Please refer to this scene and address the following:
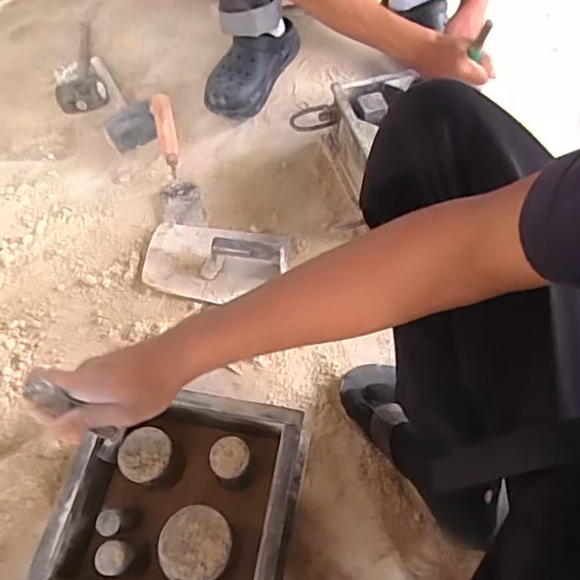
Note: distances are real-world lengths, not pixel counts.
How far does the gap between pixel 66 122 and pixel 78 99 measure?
62mm

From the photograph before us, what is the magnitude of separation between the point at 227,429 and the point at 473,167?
0.430m

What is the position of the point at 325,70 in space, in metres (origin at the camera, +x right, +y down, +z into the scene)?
(0.071, -0.433, 1.035)

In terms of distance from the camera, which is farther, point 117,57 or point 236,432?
point 117,57

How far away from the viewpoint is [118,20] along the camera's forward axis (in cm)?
117.4

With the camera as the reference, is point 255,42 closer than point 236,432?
No

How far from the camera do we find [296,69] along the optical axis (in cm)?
105.8

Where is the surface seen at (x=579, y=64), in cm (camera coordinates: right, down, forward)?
(59.7, -46.5, 108.2)

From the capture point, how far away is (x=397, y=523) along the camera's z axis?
0.653 meters

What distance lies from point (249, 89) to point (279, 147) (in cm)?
12.0

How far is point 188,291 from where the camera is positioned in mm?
811

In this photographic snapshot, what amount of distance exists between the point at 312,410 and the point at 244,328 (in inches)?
12.94

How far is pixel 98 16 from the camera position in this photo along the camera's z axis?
1181 millimetres

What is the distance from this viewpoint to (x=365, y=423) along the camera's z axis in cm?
67.8

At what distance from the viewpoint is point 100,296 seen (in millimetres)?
817

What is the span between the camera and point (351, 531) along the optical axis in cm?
64.8

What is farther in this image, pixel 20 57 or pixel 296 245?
pixel 20 57

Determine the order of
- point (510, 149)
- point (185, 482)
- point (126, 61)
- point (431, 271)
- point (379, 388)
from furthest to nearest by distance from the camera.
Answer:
point (126, 61), point (379, 388), point (185, 482), point (510, 149), point (431, 271)

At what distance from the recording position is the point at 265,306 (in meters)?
0.420

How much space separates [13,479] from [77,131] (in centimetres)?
66.2

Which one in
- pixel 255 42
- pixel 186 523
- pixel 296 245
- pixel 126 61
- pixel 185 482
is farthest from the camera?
pixel 126 61

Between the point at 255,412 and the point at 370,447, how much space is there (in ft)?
0.612

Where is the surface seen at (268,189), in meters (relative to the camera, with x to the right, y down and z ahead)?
(-0.038, -0.174, 0.913)
